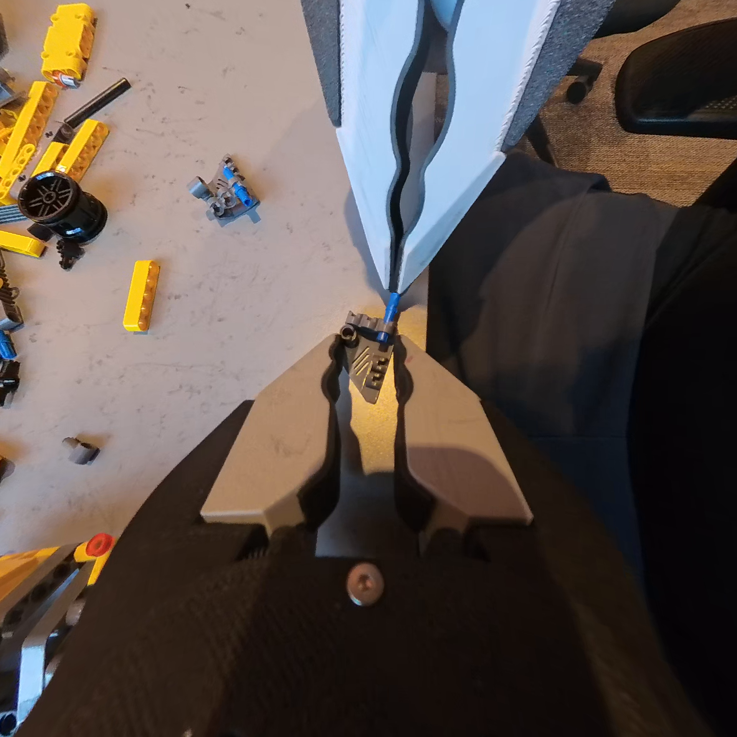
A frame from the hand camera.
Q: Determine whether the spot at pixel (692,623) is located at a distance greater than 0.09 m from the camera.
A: yes
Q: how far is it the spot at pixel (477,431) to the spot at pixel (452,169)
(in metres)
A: about 0.089 m
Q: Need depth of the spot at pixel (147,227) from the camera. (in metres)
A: about 0.178 m
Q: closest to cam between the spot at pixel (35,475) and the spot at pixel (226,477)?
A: the spot at pixel (226,477)
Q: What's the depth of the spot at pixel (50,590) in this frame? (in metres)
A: about 0.110 m
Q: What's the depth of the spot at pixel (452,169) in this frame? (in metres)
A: about 0.106 m
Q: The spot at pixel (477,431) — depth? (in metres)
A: about 0.084 m
